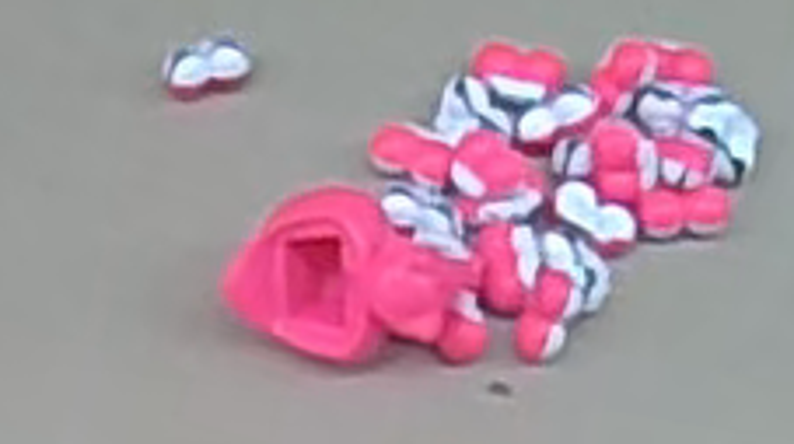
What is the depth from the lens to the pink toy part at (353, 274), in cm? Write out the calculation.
Opposite edges: (221, 277), (474, 277)
Physical span across the view ~ 3.9 cm
Apparent span = 474 - 221 = 253 px
Focal length ~ 2120 px
Depth = focal length * physical span / apparent span = 2120 * 3.9 / 253 = 32.7 cm
